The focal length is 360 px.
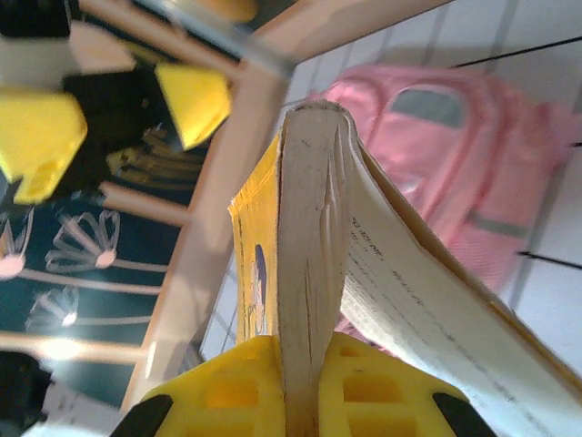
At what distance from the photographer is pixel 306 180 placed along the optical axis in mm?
70

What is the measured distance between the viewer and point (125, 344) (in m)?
0.83

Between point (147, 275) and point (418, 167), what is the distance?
67.8cm

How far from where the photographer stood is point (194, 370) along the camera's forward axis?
72 millimetres

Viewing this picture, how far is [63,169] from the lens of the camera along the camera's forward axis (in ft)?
0.56

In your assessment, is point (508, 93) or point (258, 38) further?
point (258, 38)

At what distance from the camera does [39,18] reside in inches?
7.88

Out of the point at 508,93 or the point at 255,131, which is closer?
the point at 508,93

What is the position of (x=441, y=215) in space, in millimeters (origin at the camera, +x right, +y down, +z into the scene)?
(130, -6, 310)

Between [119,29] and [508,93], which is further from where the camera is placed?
[119,29]

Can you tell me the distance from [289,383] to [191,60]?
2.758ft

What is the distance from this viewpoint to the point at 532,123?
12.00 inches

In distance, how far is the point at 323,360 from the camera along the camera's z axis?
0.07 m

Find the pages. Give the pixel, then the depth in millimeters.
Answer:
(309, 274), 69 millimeters

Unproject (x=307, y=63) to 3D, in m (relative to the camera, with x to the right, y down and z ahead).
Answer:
(0.037, -0.343, 0.771)

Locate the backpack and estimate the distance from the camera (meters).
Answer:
(455, 155), 0.319 meters

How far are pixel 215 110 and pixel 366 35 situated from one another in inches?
18.89

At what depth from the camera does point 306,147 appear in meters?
0.07

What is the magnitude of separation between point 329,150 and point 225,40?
0.83 meters
